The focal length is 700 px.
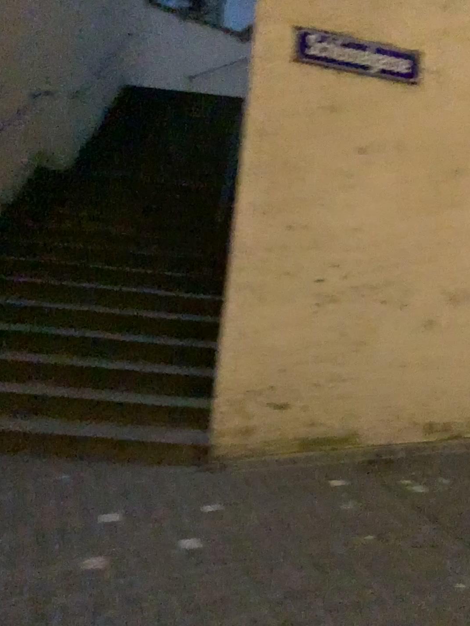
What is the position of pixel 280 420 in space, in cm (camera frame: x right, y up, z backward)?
(30, -71, -459)

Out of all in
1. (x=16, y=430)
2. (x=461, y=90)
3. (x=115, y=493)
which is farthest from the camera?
(x=461, y=90)

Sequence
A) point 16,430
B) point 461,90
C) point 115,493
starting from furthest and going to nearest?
point 461,90, point 16,430, point 115,493

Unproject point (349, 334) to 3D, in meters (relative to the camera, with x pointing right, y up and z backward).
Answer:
(0.77, -0.15, -4.69)

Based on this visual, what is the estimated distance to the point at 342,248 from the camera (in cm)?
466

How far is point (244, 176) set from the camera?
452cm

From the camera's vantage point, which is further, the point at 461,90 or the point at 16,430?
the point at 461,90

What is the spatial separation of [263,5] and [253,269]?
1.67 meters

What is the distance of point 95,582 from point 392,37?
3781 mm

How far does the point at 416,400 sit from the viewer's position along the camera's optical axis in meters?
4.78

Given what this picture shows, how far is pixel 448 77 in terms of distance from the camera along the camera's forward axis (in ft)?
15.5

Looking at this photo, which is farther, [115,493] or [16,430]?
[16,430]

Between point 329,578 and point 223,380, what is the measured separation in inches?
69.1

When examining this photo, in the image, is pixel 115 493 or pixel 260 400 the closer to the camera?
pixel 115 493

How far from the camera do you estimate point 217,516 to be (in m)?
3.63

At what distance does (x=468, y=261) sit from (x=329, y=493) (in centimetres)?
193

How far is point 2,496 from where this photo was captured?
3.70 metres

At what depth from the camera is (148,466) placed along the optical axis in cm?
438

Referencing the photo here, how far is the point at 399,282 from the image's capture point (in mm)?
4735

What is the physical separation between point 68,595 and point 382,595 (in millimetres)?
1277

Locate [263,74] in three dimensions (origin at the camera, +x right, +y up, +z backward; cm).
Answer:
(19, 152, -454)

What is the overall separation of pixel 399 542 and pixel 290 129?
262 centimetres

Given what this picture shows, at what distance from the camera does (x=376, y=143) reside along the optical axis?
470cm
